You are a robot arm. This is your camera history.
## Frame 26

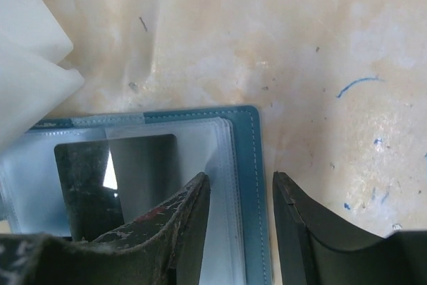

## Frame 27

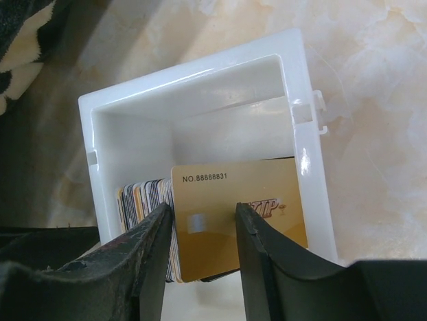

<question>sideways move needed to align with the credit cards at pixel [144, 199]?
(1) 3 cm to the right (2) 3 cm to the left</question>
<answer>(2)</answer>
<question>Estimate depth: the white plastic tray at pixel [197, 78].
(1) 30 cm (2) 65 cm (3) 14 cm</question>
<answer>(3)</answer>
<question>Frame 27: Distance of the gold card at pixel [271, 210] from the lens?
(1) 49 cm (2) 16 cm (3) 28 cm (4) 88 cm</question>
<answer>(2)</answer>
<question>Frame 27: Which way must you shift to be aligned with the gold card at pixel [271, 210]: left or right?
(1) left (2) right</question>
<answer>(2)</answer>
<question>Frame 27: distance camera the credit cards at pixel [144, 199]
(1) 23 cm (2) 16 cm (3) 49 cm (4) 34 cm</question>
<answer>(2)</answer>
